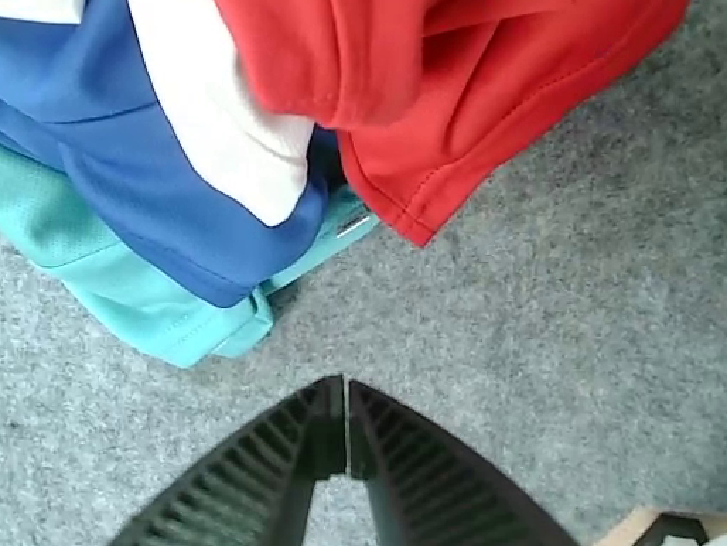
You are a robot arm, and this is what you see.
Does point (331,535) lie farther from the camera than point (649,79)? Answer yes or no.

Yes

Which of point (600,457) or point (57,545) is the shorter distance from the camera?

Point (600,457)

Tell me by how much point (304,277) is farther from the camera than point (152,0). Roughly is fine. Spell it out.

Thirteen centimetres

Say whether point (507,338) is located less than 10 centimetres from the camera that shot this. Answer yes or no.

No

